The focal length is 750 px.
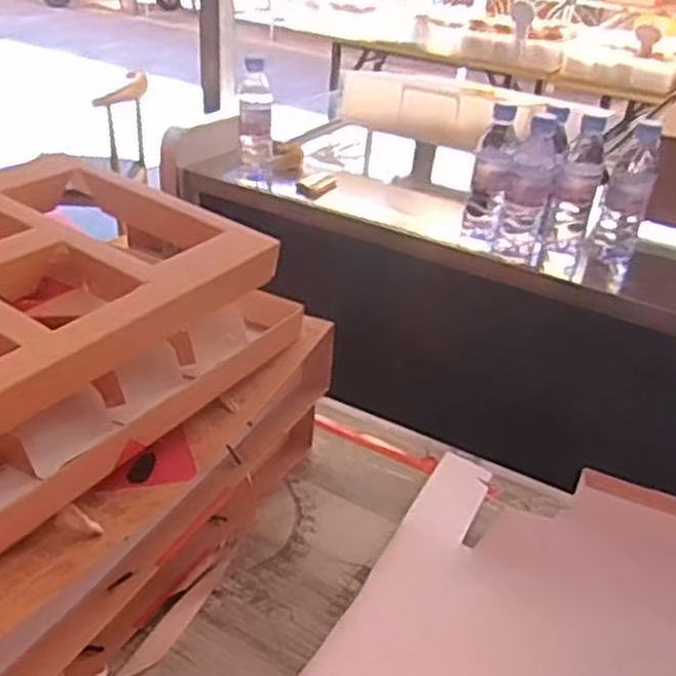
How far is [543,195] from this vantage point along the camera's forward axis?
1.095m

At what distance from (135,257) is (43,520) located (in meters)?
0.215

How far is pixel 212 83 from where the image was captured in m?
2.662

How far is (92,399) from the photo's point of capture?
1.810 feet

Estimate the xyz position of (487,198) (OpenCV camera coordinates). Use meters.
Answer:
(0.210, -0.186, 1.129)

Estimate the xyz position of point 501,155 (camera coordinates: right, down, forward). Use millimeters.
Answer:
(222, -237, 1097)

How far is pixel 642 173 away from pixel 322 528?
2.229 feet

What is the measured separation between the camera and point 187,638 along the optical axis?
0.566 meters

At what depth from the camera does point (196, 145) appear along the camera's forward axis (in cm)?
134.2

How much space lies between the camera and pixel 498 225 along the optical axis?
1128 millimetres

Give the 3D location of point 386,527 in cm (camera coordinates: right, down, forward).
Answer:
(4.5, 18.5, 69.7)

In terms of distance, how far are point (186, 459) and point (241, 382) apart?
10.4 cm

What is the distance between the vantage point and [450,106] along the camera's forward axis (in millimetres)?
1519

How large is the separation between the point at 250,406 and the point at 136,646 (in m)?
0.219

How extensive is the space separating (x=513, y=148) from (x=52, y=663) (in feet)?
2.927

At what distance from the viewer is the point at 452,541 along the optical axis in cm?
68.0

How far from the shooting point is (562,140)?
1.101 m
